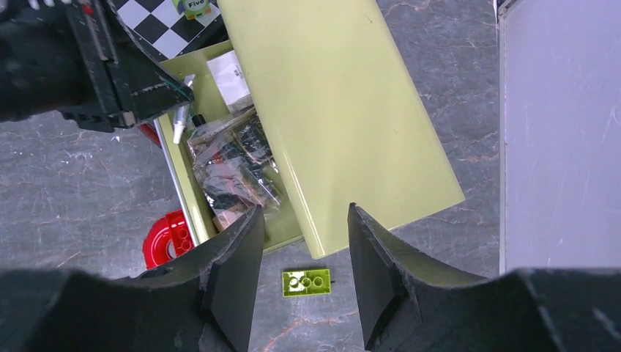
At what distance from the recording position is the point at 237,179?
35.8 centimetres

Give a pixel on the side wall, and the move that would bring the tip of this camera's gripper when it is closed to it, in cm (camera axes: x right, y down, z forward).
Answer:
(556, 132), offset (37.1, -8.3, 31.8)

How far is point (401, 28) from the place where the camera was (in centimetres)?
53.9

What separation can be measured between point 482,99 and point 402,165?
1.139 ft

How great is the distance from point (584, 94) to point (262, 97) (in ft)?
1.461

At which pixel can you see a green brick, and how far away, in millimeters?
[305,281], 431 millimeters

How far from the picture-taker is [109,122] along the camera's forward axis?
226mm

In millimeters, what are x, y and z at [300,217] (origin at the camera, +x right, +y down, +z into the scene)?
(-8, 36, 285)

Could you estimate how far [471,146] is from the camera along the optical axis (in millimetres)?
513

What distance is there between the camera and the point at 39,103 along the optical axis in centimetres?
19.9

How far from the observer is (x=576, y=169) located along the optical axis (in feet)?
1.403

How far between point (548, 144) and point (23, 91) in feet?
2.006

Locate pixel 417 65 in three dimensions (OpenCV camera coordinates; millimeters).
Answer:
(181, -187, 529)

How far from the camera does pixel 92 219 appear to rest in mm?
425

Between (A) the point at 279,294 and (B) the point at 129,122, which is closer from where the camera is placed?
(B) the point at 129,122

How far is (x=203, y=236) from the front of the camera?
312mm

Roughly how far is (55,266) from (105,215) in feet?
0.282

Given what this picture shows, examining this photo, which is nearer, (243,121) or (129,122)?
(129,122)

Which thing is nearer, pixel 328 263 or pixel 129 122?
pixel 129 122
